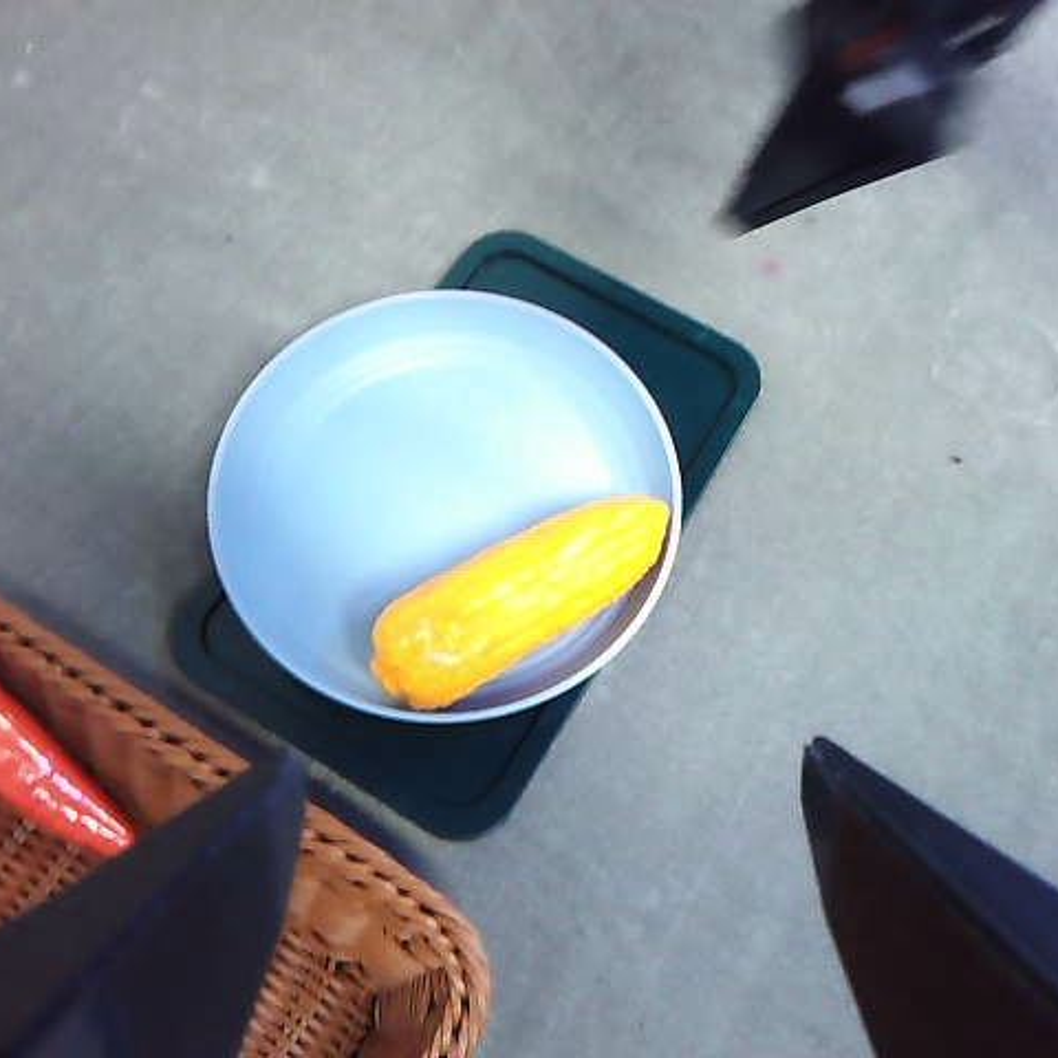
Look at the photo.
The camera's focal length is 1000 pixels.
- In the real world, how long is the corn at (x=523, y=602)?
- 142 mm
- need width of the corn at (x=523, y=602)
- 46 mm
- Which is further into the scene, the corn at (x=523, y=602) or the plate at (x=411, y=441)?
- the plate
